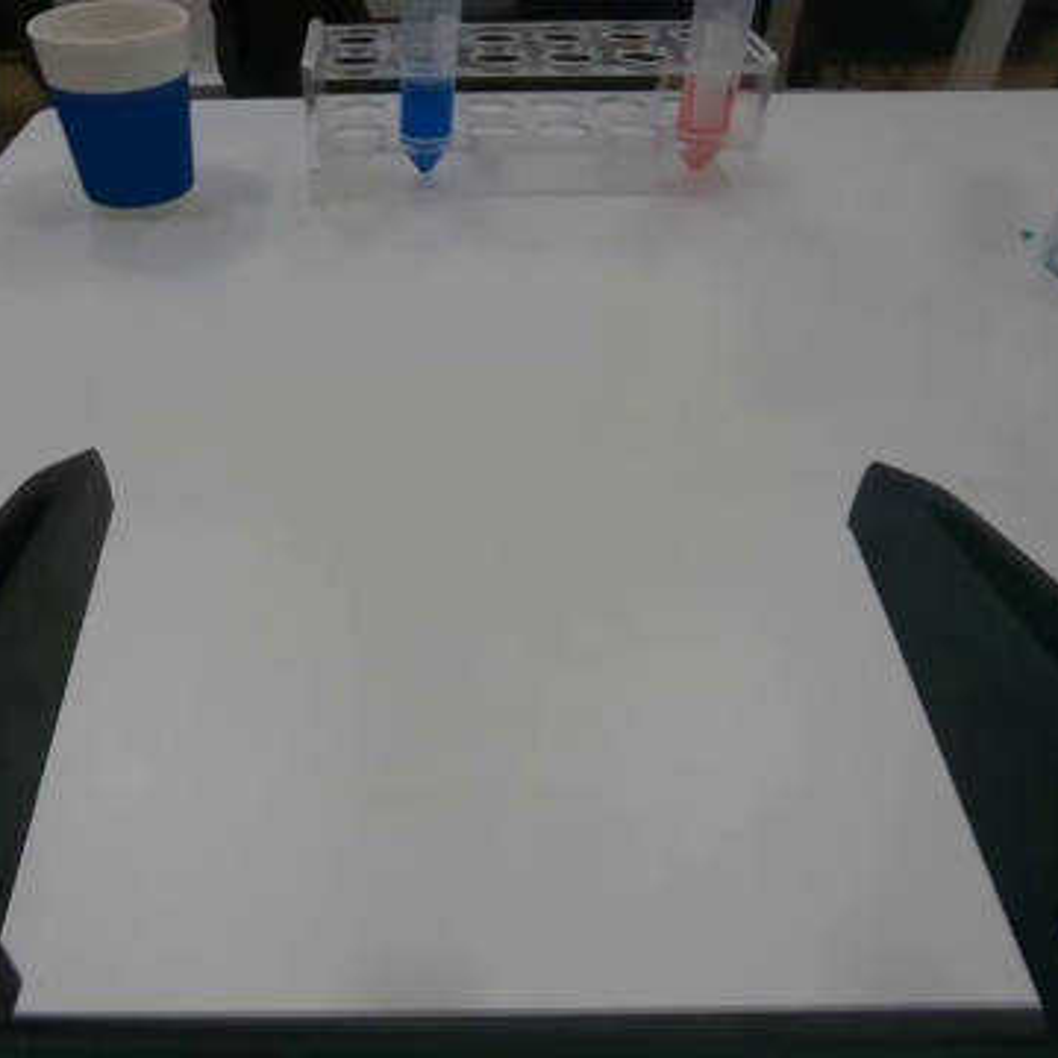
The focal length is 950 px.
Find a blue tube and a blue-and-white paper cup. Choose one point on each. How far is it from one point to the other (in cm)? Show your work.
Blue tube: at (424, 72), depth ≈ 47.2 cm
Blue-and-white paper cup: at (110, 45), depth ≈ 43.3 cm
Offset in the image plane ≈ 14.5 cm
Depth offset = 47.2 − 43.3 = 3.9 cm
Straight-line distance = √(offset in the image plane² + depth offset²) = √(14.5² + 3.9²) = 15.0 cm
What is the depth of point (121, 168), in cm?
48.0
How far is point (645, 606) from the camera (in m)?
0.298
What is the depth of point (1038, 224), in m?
0.487
